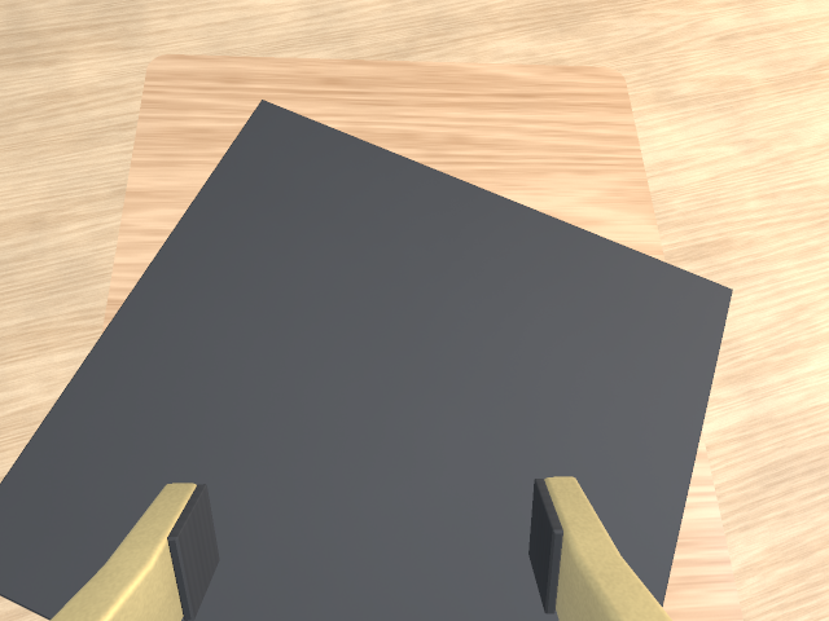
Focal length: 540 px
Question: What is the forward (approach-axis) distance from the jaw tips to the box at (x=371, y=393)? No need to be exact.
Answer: approx. 6 cm

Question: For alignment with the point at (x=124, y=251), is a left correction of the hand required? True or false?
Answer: true

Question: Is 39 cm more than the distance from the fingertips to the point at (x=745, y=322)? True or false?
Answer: true

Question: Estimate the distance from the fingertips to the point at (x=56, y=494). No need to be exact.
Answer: approx. 12 cm

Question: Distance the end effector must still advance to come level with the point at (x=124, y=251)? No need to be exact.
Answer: approx. 15 cm

